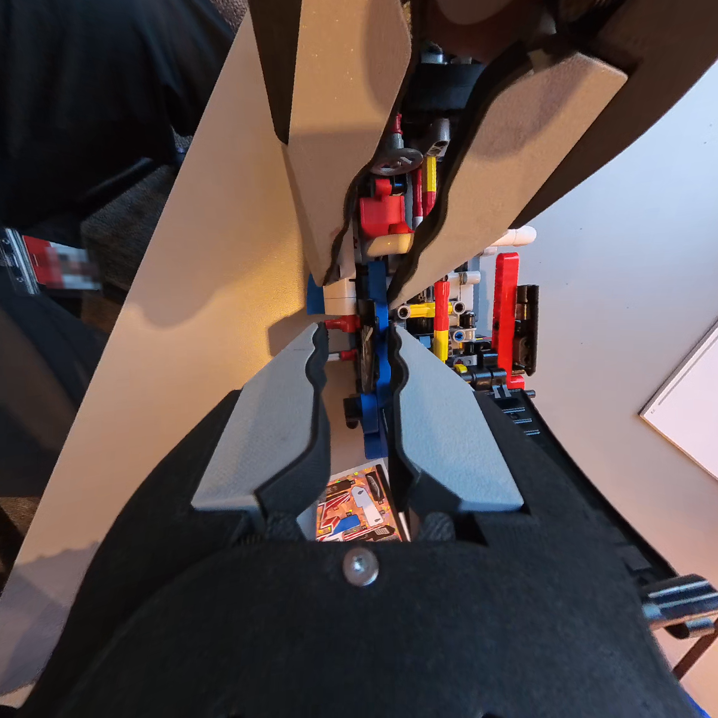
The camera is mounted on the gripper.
distance from camera to the red pin at (x=341, y=322): 150 mm.
the spot at (x=288, y=258) depth: 180 mm.
distance from camera to the shiny sticker sheet at (x=357, y=505): 223 mm.
camera range to the spot at (x=581, y=76): 65 mm.
viewer distance to the spot at (x=189, y=449): 74 mm.
